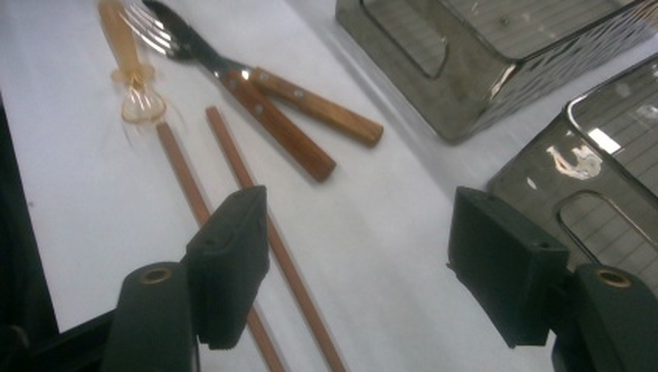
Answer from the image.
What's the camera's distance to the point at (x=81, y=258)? 7.0 inches
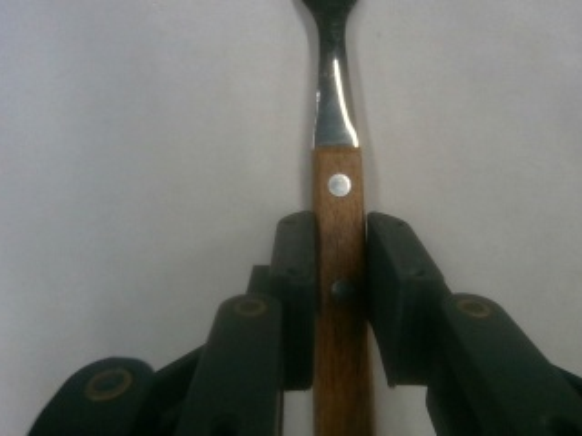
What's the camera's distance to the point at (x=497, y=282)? 4.3 inches
